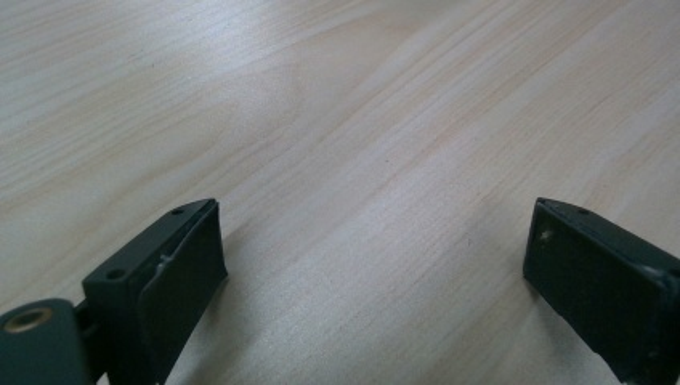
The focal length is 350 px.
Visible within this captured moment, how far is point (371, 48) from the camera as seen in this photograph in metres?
0.15

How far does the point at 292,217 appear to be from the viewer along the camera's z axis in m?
0.11

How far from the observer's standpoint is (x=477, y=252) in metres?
0.11

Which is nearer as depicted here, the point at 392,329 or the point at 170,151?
the point at 392,329

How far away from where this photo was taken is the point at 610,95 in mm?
137

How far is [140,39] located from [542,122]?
16.9cm

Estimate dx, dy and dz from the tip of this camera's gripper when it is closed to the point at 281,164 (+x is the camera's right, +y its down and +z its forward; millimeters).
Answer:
(-30, -17, 9)

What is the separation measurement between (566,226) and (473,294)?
42 millimetres

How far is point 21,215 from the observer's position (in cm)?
11.3

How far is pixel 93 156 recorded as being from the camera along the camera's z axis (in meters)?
0.12

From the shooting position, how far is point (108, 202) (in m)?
0.12

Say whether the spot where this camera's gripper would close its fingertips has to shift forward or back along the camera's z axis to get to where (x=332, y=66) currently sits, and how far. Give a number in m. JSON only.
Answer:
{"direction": "forward", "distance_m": 0.030}

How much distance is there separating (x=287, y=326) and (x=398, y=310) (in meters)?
0.03

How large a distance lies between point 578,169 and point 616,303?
7.7 cm

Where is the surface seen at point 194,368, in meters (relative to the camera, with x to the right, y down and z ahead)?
(-0.040, 0.048, 0.095)

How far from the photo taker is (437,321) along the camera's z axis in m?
0.10

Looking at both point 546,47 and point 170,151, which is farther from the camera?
point 546,47

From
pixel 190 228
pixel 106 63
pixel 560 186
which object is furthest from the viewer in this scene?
pixel 106 63

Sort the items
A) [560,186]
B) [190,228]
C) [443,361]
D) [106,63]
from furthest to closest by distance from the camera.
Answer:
[106,63]
[560,186]
[443,361]
[190,228]

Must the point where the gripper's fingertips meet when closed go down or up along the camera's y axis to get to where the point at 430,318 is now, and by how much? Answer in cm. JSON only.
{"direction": "down", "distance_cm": 2.9}

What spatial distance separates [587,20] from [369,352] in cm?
17.1

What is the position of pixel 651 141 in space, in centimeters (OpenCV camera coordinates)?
(11.4, -1.9, 12.7)

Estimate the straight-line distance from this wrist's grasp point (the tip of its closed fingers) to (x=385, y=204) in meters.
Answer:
0.007

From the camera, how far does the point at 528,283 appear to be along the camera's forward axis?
0.351 feet

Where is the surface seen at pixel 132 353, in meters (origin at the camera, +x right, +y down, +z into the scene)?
(-0.035, 0.027, 0.059)

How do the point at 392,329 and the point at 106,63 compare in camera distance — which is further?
the point at 106,63

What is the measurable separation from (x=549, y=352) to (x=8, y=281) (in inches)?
6.32
